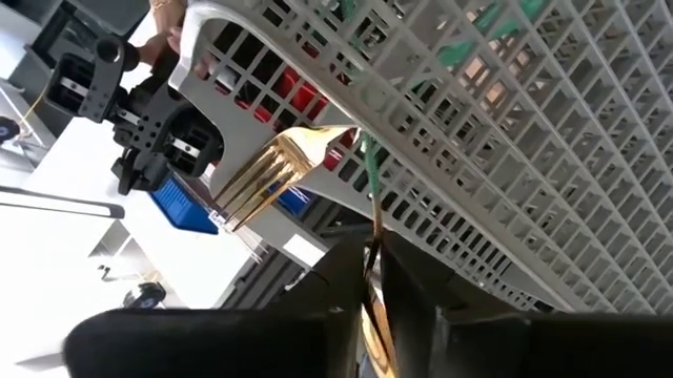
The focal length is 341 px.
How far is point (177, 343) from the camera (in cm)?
3.5
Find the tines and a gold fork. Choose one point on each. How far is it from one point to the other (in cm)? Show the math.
Tines: pixel (253, 189), depth: about 17.2 cm
Gold fork: pixel (280, 167), depth: about 16.8 cm
Difference in the image plane: about 1.8 cm
Depth difference = 17.2 - 16.8 = 0.4 cm
Straight-line distance = sqrt(difference in the image plane^2 + depth difference^2) = sqrt(1.8^2 + 0.4^2) = 1.8 cm
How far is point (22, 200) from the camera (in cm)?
219.8
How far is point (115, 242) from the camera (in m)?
3.249
